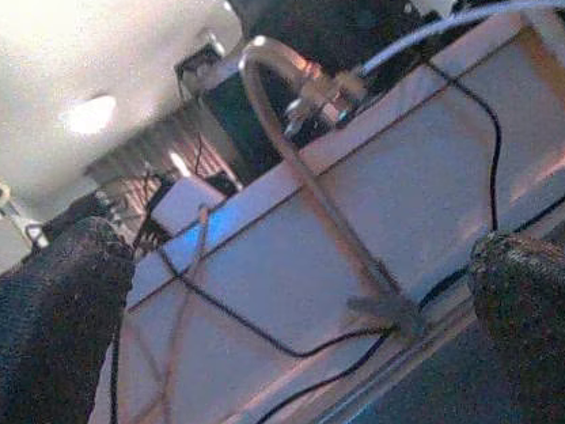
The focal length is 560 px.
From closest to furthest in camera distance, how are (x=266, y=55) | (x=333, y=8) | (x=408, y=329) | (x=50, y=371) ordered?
(x=50, y=371) < (x=266, y=55) < (x=408, y=329) < (x=333, y=8)

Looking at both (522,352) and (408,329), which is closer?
(522,352)

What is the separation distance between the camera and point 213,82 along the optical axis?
72.4 centimetres

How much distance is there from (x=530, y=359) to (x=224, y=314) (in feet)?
1.702

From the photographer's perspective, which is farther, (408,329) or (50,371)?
(408,329)

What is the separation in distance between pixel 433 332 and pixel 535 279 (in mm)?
503

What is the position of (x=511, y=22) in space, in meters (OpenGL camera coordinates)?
(0.261, 0.218, -0.643)

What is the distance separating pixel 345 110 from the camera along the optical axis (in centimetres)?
39.6

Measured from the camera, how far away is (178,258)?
571mm

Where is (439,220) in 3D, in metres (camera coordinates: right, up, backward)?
(0.178, -0.010, -0.640)

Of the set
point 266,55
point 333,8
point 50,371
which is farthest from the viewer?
point 333,8

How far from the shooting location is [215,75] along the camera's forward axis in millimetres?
733

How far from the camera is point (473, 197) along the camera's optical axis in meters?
0.647

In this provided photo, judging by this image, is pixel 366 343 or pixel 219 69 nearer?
pixel 366 343

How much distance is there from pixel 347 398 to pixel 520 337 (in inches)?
19.18

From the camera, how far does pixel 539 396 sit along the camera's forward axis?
8.3cm

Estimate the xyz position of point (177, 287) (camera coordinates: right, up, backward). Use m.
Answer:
(-0.112, -0.080, -0.579)

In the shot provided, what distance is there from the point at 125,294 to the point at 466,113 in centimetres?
61.3

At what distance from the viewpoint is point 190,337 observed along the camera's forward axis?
0.580 m

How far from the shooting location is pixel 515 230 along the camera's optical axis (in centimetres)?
64.1

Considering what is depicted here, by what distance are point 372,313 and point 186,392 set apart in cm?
21.3

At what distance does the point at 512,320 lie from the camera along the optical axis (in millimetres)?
88

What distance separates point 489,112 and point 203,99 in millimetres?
349
